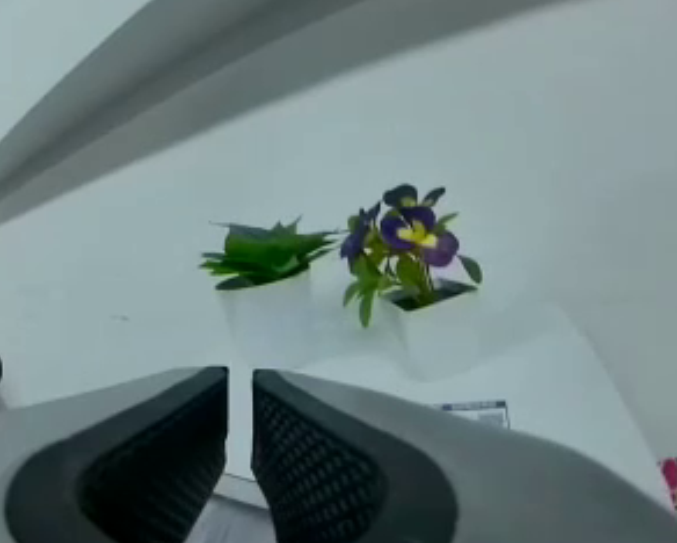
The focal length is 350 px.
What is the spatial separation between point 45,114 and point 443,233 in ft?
2.57

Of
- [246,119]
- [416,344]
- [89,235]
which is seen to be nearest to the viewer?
[416,344]

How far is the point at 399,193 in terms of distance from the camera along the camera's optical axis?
294 mm

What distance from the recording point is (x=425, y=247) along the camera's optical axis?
26.9 cm

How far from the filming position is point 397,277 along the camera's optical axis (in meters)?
0.29

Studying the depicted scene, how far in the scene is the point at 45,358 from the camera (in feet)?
3.03

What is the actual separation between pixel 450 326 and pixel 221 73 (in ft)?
1.61

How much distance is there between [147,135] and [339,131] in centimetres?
38.9

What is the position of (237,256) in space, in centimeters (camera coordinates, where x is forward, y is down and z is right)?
(32.6, -1.3, -9.5)

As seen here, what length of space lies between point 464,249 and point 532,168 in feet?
0.41

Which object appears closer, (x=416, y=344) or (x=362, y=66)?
(x=416, y=344)

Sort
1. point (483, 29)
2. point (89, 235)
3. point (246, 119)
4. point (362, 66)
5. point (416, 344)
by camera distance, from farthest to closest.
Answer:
1. point (89, 235)
2. point (246, 119)
3. point (362, 66)
4. point (483, 29)
5. point (416, 344)

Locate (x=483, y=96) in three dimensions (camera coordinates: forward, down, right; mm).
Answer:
(389, -199, 182)

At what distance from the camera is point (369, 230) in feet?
0.93

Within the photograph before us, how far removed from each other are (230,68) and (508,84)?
40.2 centimetres

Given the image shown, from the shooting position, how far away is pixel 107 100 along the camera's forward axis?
56.4cm

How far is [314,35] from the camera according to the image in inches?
16.79

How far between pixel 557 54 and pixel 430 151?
193 mm

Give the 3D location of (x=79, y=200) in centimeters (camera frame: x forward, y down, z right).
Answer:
(68.1, -15.3, -61.4)

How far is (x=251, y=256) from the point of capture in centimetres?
32.9

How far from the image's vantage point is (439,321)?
0.952 ft

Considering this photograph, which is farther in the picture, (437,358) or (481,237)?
(481,237)

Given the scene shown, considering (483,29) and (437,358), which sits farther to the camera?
(483,29)
